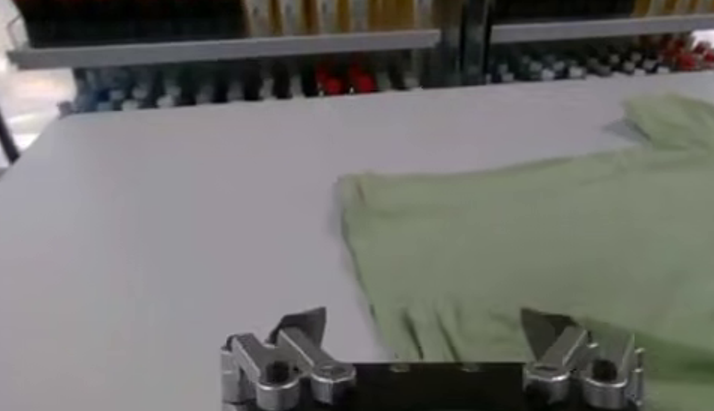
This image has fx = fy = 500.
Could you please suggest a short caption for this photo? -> Green garment before a robotic gripper
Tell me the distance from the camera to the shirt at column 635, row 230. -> 399mm.
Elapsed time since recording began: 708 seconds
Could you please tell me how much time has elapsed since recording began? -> 708 seconds
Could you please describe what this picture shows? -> A metal gripper is positioned over a pale table with a light green garment lying on it, and shelves of bottles stand in the background.
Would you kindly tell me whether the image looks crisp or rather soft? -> Rather soft and slightly blurry
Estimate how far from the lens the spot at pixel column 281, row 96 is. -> 1199mm.
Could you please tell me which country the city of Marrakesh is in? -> Morocco
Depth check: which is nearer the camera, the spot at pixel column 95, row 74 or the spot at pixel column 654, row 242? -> The spot at pixel column 654, row 242.
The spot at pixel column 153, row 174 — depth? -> 492mm.
